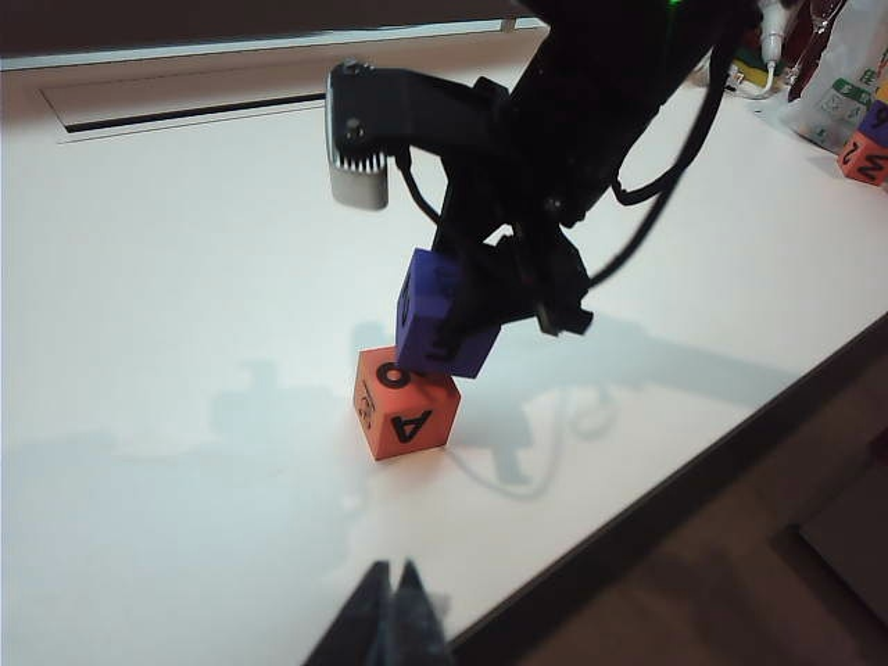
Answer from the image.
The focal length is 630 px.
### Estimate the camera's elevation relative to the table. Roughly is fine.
The camera is at 13 inches.

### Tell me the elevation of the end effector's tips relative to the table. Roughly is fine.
I'd estimate 10 inches.

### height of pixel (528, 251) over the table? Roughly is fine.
Its height is 7 inches.

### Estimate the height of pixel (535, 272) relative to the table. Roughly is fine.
It's 7 inches up.

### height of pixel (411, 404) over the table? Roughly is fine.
Its height is 2 inches.

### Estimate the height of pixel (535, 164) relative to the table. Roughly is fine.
It's 8 inches up.

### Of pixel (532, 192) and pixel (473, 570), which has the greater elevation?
It's pixel (532, 192).

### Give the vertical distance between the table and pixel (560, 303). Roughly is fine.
It's 7 inches up.

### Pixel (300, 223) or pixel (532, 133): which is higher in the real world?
It's pixel (532, 133).

